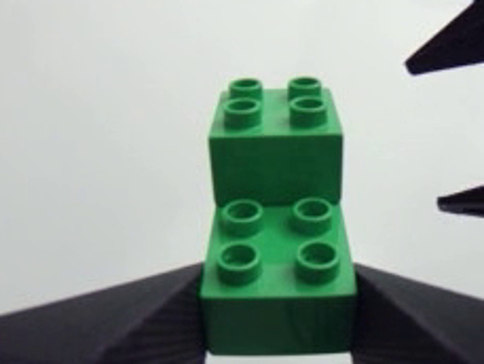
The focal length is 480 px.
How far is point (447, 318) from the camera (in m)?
0.061
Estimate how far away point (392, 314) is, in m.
0.072
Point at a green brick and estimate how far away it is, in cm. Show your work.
Location: (277, 140)
Edge pixels: (210, 140), (341, 140)
Apparent size = 341 − 210 = 131 px
Real size ≈ 3.1 cm
Distance = focal length × real size ÷ apparent size = 480 × 3.1 ÷ 131 = 11.4 cm
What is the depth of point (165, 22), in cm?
57.6
